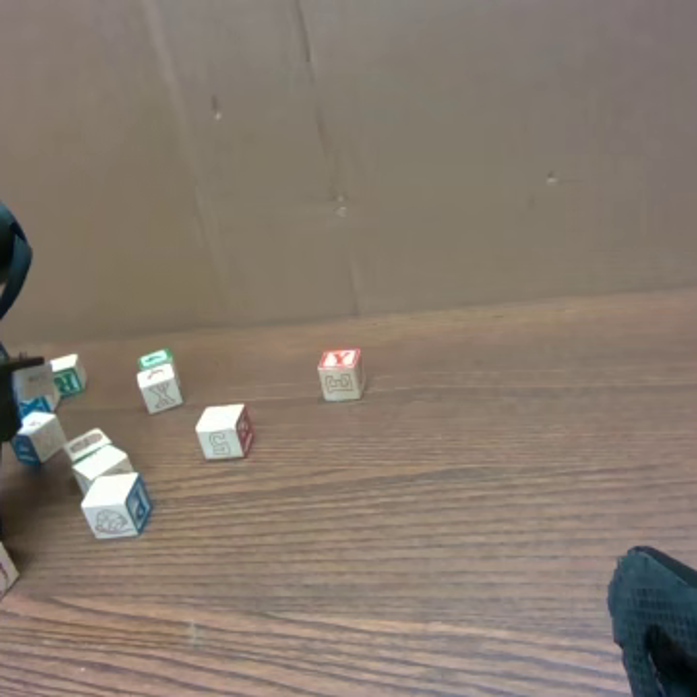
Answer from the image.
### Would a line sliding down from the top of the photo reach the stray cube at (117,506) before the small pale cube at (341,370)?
no

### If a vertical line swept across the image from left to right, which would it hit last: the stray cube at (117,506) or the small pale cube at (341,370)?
the small pale cube

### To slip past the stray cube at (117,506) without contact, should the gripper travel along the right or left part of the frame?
right

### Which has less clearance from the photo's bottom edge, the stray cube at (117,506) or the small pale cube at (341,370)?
the stray cube

